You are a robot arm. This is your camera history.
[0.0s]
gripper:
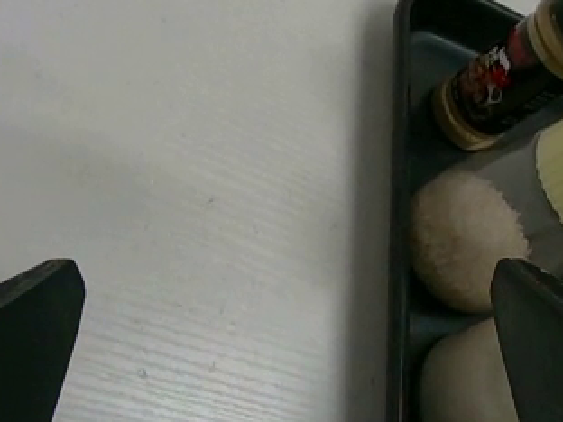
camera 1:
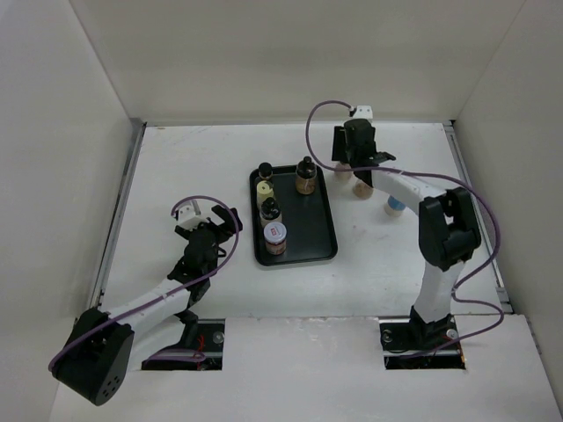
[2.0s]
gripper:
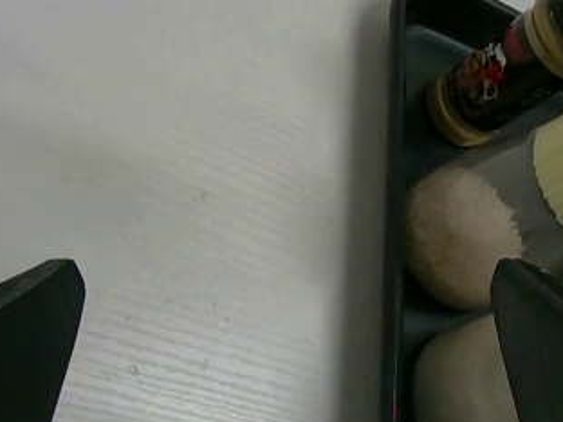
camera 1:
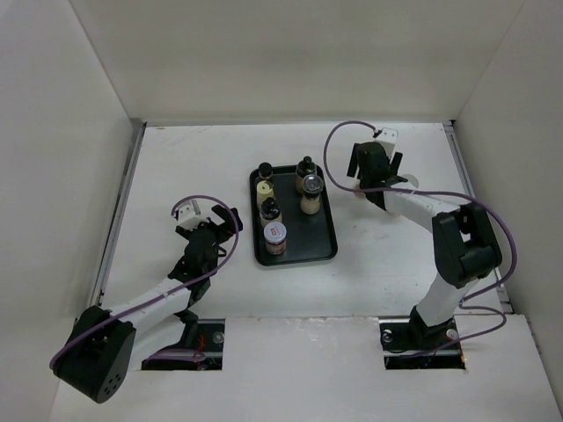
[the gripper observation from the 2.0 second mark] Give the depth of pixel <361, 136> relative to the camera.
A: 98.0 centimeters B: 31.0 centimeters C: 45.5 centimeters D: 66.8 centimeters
B
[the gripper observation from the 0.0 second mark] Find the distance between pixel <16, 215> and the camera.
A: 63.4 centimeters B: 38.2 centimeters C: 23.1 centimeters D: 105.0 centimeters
C
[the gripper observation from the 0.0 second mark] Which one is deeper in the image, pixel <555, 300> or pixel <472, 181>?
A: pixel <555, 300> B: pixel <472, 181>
B
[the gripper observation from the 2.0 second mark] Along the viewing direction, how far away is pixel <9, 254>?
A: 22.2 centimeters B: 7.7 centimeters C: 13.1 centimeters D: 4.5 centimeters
A
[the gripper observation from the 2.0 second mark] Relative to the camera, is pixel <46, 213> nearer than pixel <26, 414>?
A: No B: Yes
A
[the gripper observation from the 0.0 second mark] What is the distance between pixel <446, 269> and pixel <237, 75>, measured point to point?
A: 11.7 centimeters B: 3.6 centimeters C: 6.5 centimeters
A
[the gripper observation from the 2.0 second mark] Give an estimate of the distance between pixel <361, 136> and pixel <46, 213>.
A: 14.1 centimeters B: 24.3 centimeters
A
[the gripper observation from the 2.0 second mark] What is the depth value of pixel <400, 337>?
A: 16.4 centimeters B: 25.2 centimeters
B
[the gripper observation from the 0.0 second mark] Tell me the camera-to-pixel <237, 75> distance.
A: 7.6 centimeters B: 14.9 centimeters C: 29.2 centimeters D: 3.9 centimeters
C
